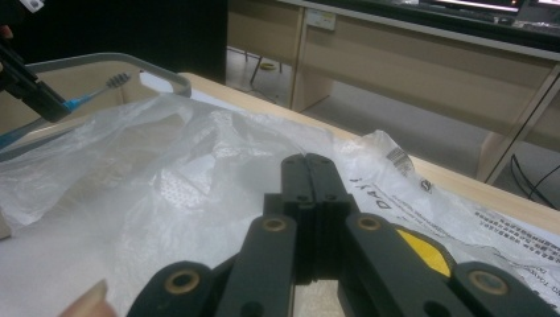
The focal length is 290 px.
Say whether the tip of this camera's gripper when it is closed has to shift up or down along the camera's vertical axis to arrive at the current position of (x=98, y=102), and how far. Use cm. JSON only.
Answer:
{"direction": "up", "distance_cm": 9.7}

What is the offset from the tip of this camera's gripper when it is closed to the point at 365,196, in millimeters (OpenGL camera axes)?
(82, -33, -192)

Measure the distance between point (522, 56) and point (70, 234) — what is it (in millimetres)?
1601

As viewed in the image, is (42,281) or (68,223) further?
(68,223)

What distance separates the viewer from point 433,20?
1270 millimetres

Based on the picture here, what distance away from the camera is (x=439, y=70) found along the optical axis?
1.387 m

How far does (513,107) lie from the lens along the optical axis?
4.266 feet

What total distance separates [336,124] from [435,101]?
67.6cm

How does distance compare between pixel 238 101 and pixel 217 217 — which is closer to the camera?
pixel 217 217

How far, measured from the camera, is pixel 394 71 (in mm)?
1510

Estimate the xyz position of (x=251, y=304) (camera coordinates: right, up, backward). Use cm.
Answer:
(-0.5, -2.4, -4.7)

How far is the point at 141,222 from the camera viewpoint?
29.2cm

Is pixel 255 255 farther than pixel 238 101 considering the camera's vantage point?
No

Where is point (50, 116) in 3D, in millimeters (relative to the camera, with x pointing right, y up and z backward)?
(-262, 48, -327)

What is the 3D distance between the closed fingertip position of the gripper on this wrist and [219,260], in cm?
18.6

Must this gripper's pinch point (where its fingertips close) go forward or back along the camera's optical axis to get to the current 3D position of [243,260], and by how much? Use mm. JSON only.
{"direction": "back", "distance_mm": 55}

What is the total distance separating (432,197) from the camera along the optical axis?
0.953 feet

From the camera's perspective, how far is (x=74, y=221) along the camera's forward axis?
28.7cm

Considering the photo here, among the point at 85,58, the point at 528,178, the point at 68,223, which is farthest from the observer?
the point at 528,178

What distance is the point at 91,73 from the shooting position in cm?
43.1

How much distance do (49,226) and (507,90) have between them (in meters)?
1.644

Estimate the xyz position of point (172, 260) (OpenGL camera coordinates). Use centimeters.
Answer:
(-9.7, -9.3, -26.0)

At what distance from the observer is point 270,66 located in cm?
269.8

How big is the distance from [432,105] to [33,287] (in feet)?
5.418

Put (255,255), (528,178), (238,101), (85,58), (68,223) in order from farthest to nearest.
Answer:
1. (528,178)
2. (238,101)
3. (85,58)
4. (68,223)
5. (255,255)

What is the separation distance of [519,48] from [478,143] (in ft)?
3.412

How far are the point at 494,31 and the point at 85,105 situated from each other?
1470 millimetres
